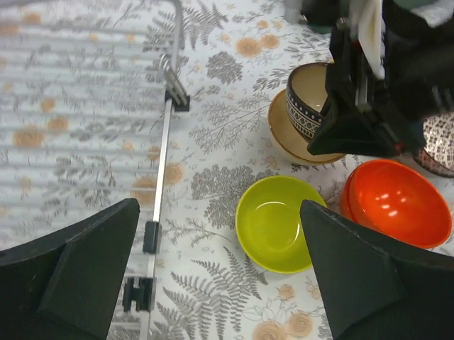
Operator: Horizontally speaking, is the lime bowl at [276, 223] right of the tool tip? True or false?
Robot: true
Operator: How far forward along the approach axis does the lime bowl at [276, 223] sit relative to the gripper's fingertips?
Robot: around 9.9 centimetres
